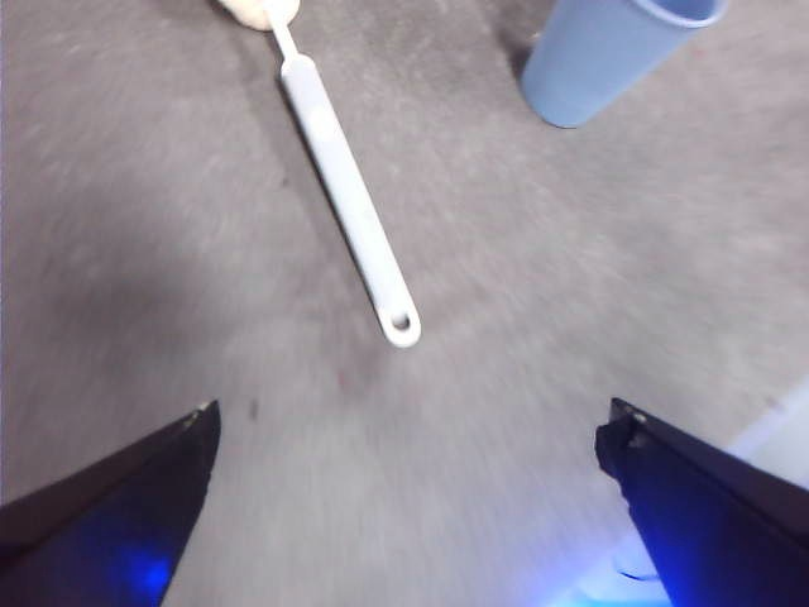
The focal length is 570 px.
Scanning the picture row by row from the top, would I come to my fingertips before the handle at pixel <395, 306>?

no

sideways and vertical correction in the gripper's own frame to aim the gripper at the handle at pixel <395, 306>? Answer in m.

0.010 left, then 0.031 down

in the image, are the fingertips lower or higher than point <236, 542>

higher

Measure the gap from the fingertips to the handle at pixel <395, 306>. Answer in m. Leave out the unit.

0.161

